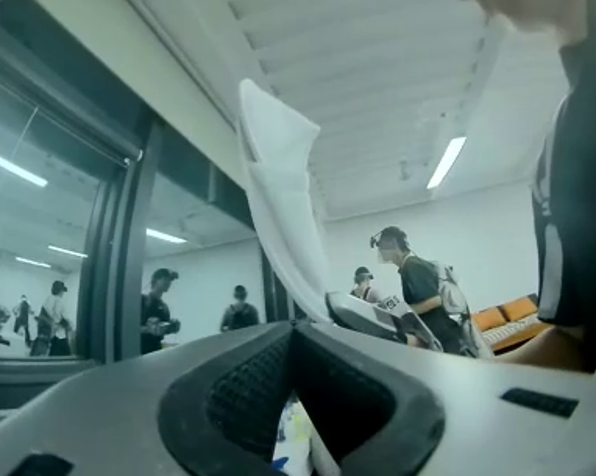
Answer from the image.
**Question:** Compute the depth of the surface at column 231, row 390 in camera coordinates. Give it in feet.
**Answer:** 0.2 feet

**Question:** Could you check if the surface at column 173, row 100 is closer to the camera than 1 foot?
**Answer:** no

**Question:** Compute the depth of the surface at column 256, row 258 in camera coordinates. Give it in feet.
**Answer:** 7.6 feet

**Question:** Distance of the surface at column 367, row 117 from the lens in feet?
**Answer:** 7.3 feet

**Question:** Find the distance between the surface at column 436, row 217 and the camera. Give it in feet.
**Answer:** 13.4 feet

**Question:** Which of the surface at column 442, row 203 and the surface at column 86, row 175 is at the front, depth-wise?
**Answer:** the surface at column 86, row 175

